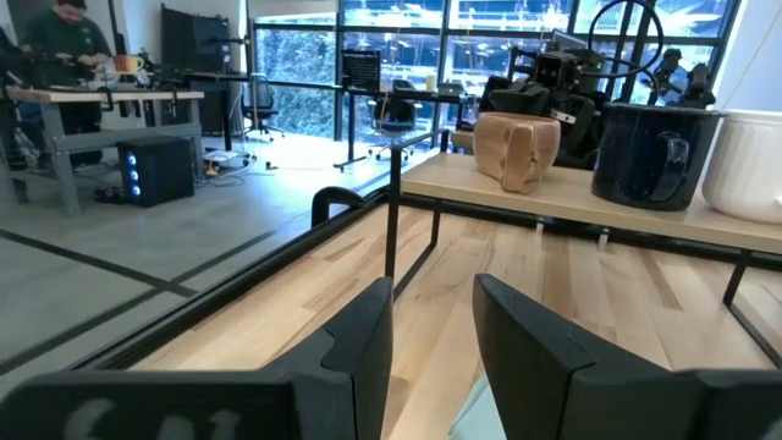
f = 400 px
(1) Forward gap along the tool axis between gripper tips and the white mug at (742, 183)? Measure in inches.
Solution: It's 8.4in.
(2) How far apart are the jaw tips and the handle at (675, 169)? Measure in inches.
Solution: Looks like 12.3in.
(3) how far to the navy mug at (655, 142) from the fingertips
Measure in inches.
Solution: Something like 13.0in.
(4) In this picture, the white mug at (742, 183) is left of the gripper or right?
Solution: Should be right.
